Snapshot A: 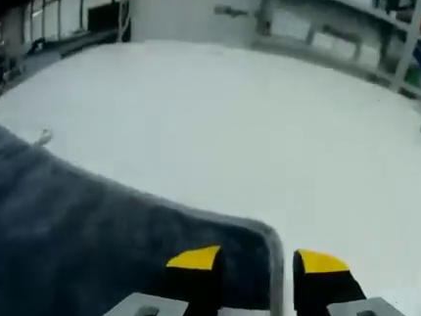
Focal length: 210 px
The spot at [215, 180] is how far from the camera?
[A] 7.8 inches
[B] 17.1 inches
[A]
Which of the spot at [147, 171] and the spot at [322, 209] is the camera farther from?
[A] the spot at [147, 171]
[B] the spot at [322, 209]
[A]
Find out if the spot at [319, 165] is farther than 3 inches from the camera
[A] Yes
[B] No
[A]
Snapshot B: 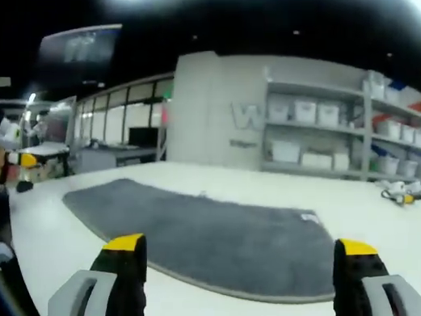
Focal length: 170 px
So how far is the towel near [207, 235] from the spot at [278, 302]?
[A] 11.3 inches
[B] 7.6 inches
[B]
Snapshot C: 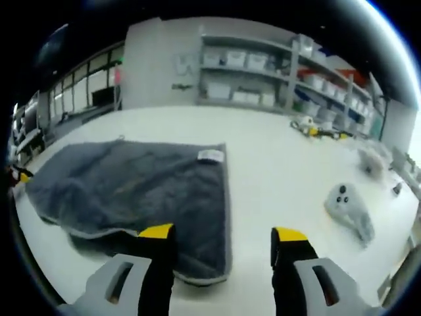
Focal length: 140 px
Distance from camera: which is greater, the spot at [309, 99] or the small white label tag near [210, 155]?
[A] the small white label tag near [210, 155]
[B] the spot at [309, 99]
[B]
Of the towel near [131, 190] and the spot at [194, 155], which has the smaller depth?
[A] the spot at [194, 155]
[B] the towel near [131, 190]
[B]
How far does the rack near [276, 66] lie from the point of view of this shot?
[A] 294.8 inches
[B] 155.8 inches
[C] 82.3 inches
[C]
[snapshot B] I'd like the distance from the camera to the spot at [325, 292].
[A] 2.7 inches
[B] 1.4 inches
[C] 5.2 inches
[C]
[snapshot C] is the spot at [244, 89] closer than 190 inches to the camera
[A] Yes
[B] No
[A]
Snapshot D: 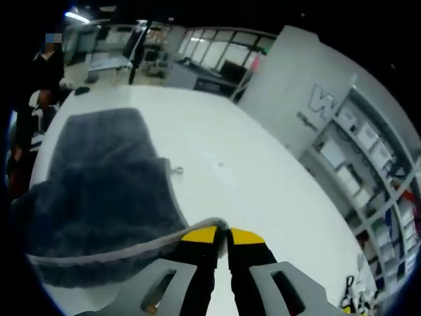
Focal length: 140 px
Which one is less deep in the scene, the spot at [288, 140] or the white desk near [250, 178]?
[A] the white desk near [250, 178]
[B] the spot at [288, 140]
[A]
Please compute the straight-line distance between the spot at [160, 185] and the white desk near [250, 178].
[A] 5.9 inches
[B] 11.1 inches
[B]
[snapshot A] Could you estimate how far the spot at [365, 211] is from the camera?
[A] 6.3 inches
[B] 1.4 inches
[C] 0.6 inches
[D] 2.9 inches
[A]
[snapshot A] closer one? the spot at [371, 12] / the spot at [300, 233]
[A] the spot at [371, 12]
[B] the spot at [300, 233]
[B]
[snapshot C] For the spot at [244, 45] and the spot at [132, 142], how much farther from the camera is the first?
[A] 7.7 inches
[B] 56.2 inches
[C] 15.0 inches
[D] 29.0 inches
[B]
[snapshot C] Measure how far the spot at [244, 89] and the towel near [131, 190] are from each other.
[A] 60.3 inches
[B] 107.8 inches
[B]
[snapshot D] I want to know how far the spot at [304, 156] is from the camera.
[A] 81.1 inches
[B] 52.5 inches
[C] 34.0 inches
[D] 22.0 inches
[A]
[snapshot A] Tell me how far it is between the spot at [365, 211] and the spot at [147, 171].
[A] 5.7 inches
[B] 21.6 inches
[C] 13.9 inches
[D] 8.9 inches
[D]
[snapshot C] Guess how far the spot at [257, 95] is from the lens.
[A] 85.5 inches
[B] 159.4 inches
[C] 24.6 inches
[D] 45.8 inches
[A]
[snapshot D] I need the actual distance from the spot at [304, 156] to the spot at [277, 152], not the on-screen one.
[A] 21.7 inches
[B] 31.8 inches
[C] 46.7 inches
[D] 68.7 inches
[D]
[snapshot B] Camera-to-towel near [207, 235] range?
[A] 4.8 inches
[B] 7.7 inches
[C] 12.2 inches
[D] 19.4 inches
[C]
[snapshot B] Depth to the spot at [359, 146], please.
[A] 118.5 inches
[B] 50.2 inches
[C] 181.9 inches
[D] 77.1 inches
[D]
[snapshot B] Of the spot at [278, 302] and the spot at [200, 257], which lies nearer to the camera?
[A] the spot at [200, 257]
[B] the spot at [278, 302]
[B]
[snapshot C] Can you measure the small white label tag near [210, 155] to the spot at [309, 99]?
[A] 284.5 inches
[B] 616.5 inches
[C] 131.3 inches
[C]
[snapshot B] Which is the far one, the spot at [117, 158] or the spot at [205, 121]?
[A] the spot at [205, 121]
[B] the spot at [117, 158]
[A]
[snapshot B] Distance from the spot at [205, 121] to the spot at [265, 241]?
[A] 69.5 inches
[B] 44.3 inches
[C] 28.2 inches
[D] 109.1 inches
[D]
